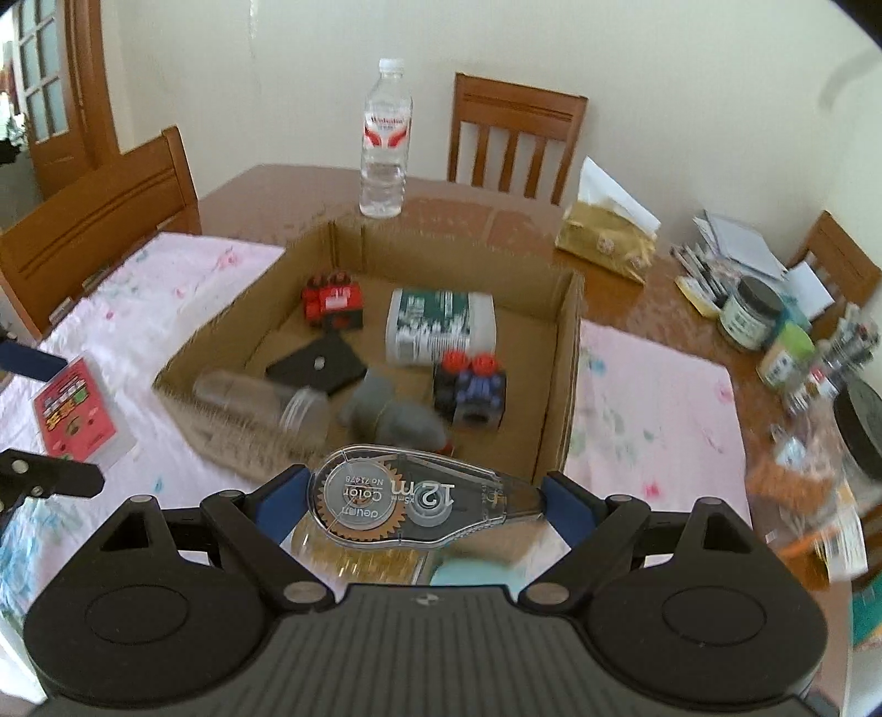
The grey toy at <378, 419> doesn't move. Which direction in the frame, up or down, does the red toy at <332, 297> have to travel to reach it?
Down

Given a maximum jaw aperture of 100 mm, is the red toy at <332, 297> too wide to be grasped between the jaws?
No

